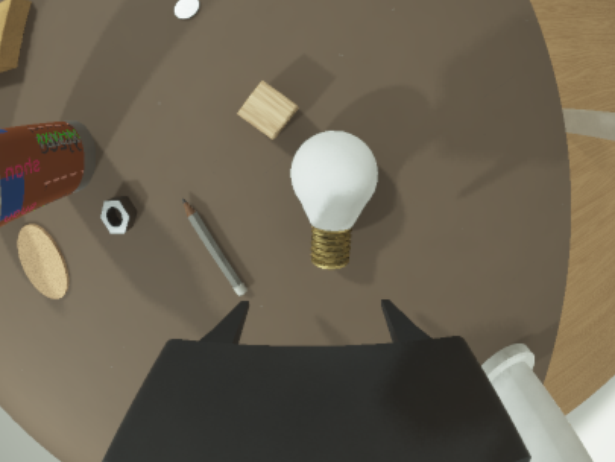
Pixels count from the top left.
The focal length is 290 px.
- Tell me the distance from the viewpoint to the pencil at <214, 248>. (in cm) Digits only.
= 20.1
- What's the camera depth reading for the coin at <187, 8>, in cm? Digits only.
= 14.4
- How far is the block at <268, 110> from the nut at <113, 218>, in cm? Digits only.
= 15.0
